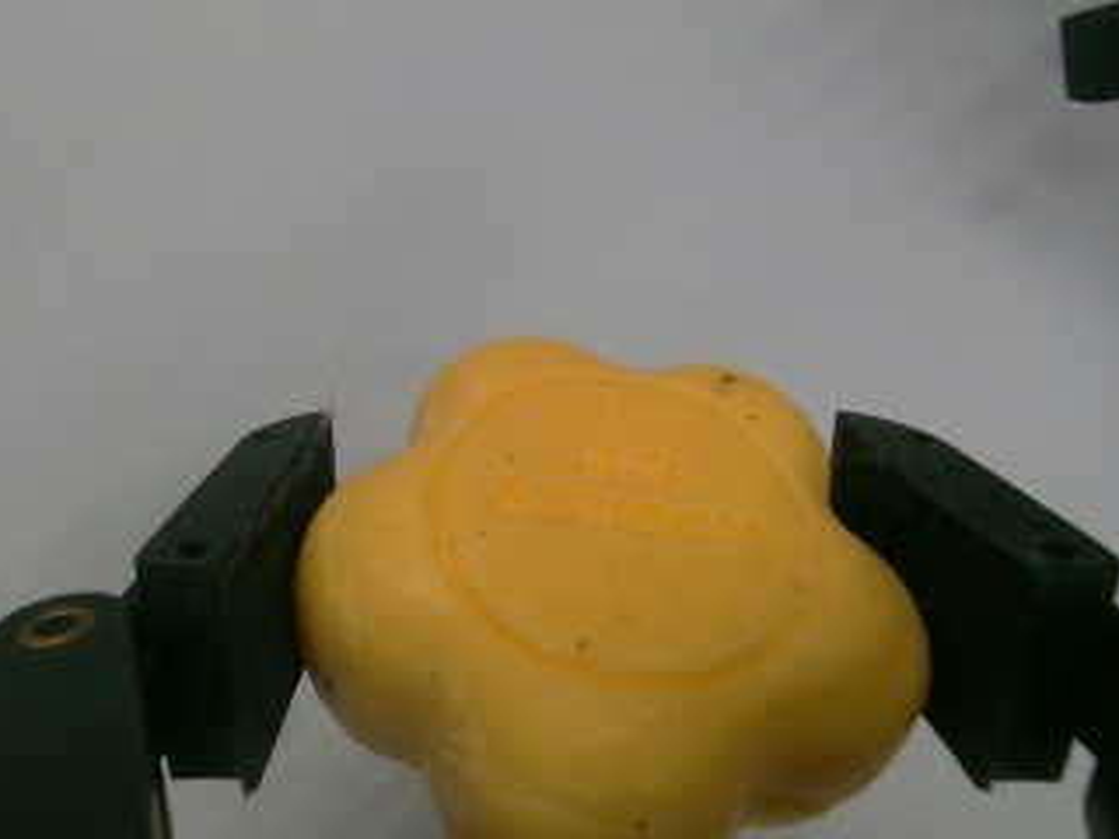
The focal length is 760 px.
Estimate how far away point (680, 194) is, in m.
0.22
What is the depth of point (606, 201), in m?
0.22
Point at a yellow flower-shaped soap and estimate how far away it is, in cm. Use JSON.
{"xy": [610, 634], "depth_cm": 6.6}
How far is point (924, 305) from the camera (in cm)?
20.8
